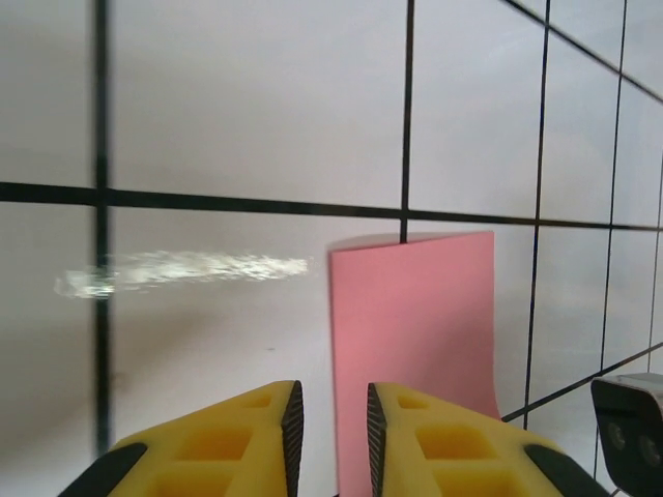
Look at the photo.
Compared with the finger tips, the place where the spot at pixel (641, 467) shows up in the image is lower.
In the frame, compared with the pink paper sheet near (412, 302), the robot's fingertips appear lower.
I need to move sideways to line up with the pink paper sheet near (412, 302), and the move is 3.0 cm right.
